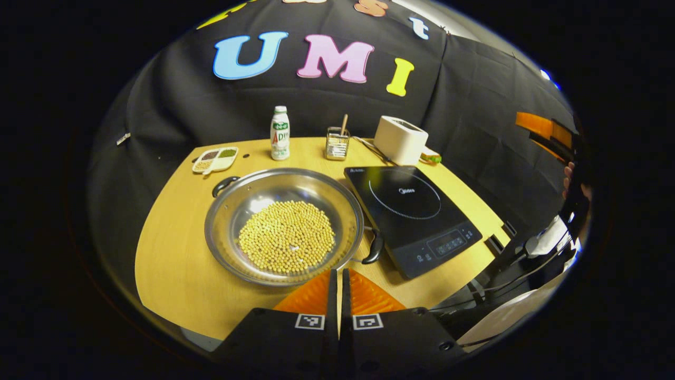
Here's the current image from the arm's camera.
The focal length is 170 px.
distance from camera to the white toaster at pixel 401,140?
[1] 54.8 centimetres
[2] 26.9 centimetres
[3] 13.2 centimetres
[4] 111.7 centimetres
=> 1
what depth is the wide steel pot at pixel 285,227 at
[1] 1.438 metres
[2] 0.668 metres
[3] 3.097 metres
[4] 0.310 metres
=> 4
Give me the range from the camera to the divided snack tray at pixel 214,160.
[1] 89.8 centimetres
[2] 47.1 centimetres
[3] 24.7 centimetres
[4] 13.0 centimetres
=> 2
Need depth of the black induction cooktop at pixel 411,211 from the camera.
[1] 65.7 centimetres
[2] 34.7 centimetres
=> 2
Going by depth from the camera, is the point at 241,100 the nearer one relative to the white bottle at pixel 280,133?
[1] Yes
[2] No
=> 2
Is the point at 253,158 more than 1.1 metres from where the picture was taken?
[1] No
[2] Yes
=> 1
